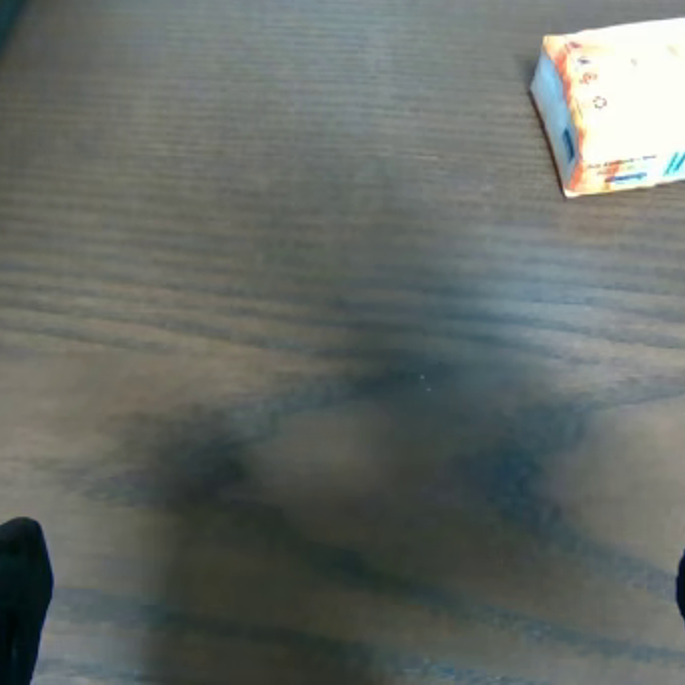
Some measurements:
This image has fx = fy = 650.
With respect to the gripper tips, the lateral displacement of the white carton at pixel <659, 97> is 9.7 cm right.
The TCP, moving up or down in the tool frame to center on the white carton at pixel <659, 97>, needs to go 4.7 cm up.
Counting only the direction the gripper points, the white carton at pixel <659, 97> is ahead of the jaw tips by 15.0 cm.
